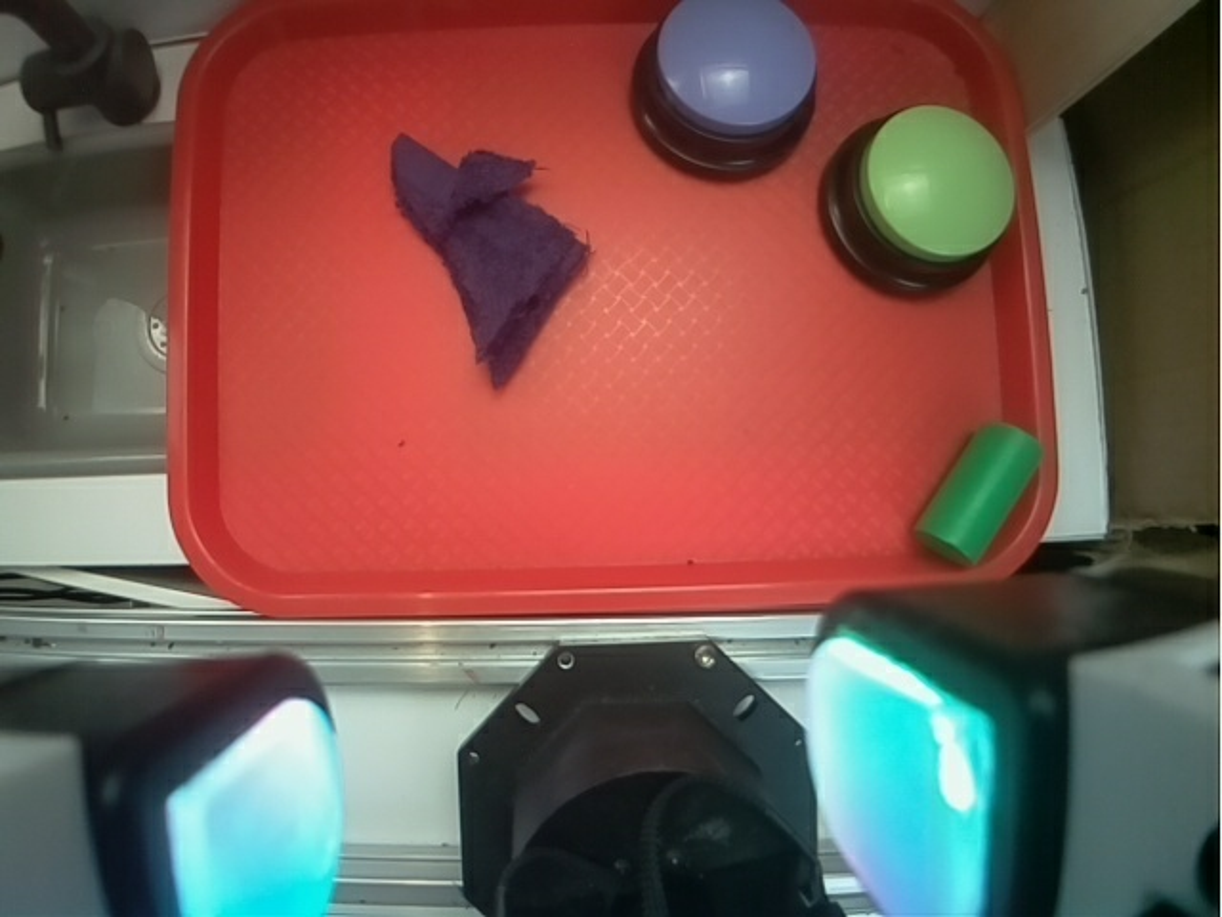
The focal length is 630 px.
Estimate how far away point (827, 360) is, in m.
0.299
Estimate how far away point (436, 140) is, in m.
0.298
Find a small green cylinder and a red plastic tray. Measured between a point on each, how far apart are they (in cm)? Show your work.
Small green cylinder: at (976, 493), depth ≈ 27.5 cm
Red plastic tray: at (629, 535), depth ≈ 29.0 cm
Difference in the image plane ≈ 15.7 cm
Depth difference = 29.0 - 27.5 = 1.5 cm
Straight-line distance = √(difference in the image plane² + depth difference²) = √(15.7² + 1.5²) = 15.8 cm
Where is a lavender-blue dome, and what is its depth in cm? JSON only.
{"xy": [726, 67], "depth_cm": 27.1}
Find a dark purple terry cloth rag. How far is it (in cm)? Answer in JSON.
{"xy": [487, 249], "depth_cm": 28.0}
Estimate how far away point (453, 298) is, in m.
0.293
